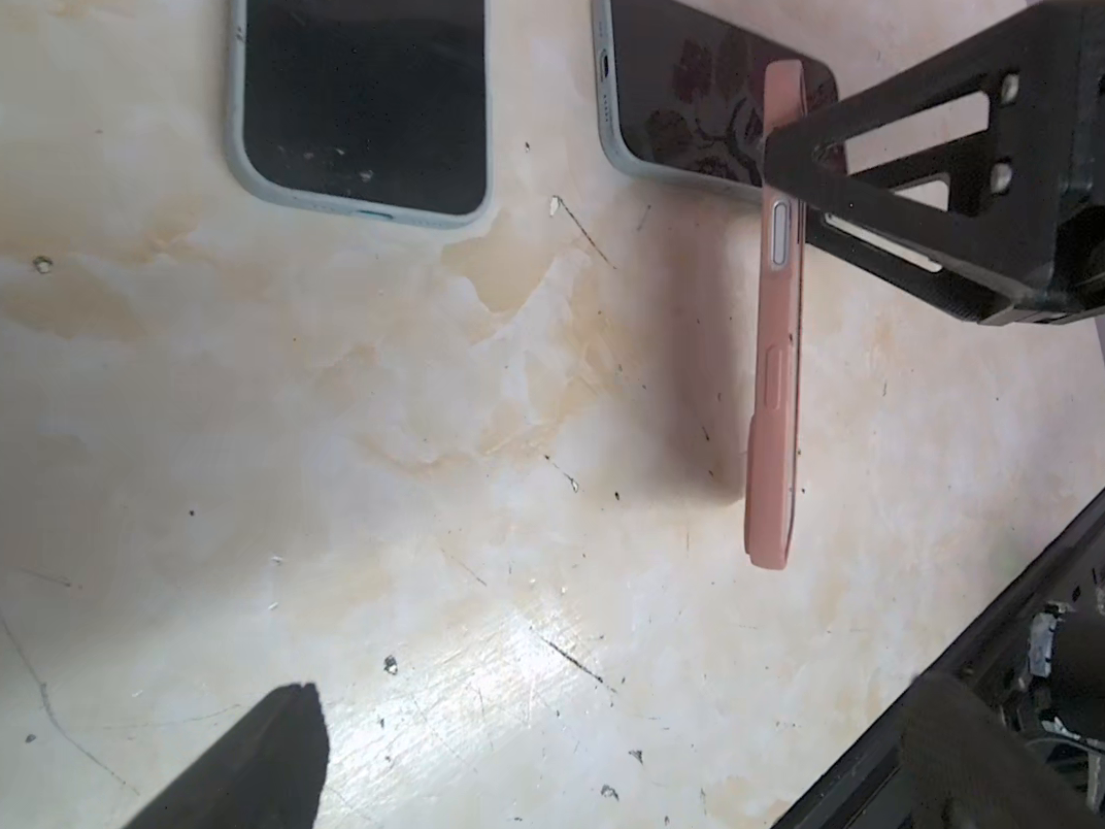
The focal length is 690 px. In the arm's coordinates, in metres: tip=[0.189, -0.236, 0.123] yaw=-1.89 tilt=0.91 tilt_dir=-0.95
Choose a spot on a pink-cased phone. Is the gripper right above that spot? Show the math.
Pink-cased phone: at (779, 289)
Going straight down, the gripper lands at: (337, 622)
Gap right in the image: about 0.101 m
Gap up in the image: about 0.086 m
Image right, in the arm's axes = (cos(yaw), sin(yaw)) = (cos(-1.89), sin(-1.89)) = (-0.314, -0.949)
Image up, in the arm's axes = (-sin(yaw), cos(yaw)) = (0.949, -0.314)
Move = gap right * image right + gap up * image up = 0.101 * (-0.314, -0.949) + 0.086 * (0.949, -0.314) = (0.050, -0.123) m
New position = tip + move = (0.189, -0.236) + (0.050, -0.123) = (0.239, -0.359) m
Length of the move = sqrt(0.050^2 + (-0.123)^2) = 0.133 m
Lined up (within 0.02 m)? 0.133 >= 0.02, so no
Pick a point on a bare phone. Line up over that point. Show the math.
Bare phone: at (683, 61)
Going straight down, the gripper lands at: (337, 622)
Gap right in the image: about 0.120 m
Gap up in the image: about 0.194 m
Image right, in the arm's axes = (cos(yaw), sin(yaw)) = (cos(-1.89), sin(-1.89)) = (-0.314, -0.949)
Image up, in the arm's axes = (-sin(yaw), cos(yaw)) = (0.949, -0.314)
Move = gap right * image right + gap up * image up = 0.120 * (-0.314, -0.949) + 0.194 * (0.949, -0.314) = (0.146, -0.175) m
New position = tip + move = (0.189, -0.236) + (0.146, -0.175) = (0.335, -0.411) m
Length of the move = sqrt(0.146^2 + (-0.175)^2) = 0.228 m
Lined up before moving (within 0.02 m)? 0.228 >= 0.02, so no
